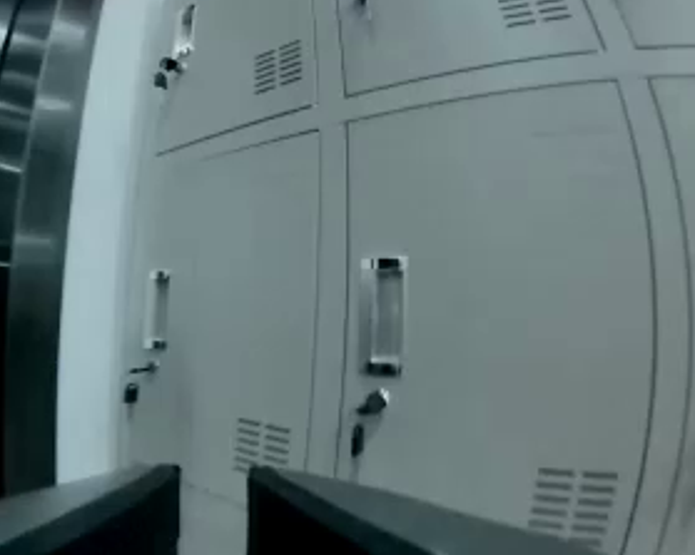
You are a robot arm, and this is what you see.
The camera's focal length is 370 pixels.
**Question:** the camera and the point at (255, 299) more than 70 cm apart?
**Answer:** No.

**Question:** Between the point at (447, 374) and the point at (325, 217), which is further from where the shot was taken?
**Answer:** The point at (325, 217).

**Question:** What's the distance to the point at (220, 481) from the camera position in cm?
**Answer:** 38.3 cm.

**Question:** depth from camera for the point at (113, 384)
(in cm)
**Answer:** 45.7 cm.

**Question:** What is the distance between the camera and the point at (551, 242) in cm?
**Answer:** 31.4 cm.

